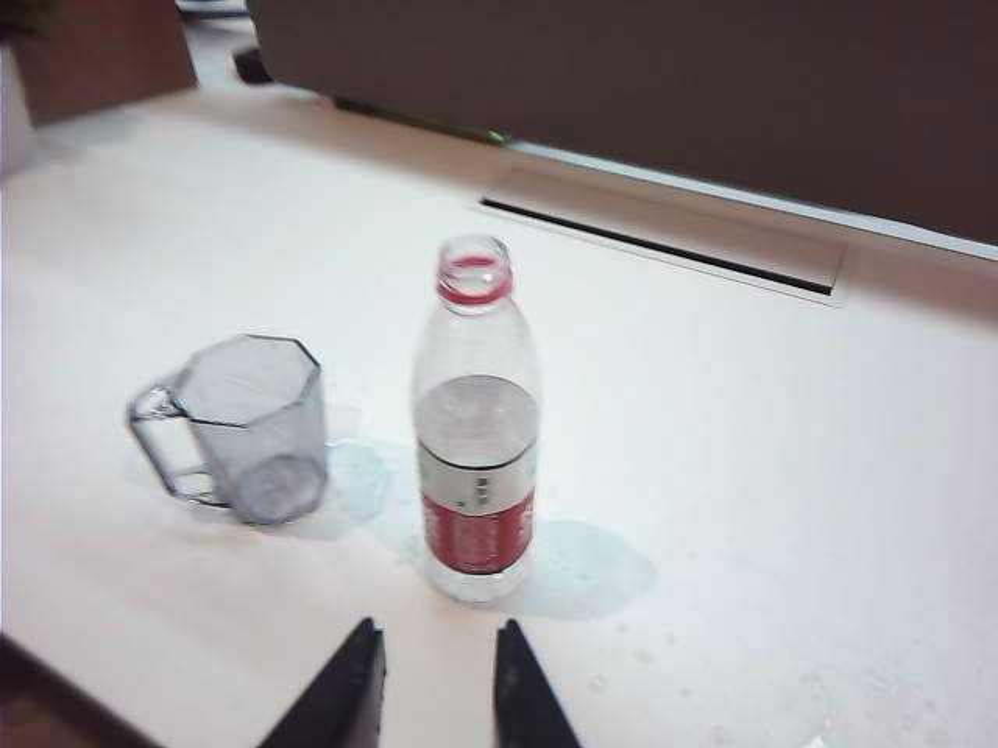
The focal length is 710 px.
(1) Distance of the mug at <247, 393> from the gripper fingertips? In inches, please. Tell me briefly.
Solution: It measures 14.8 inches.
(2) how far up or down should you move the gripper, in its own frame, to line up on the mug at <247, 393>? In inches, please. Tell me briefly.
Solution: Move 6.3 inches down.
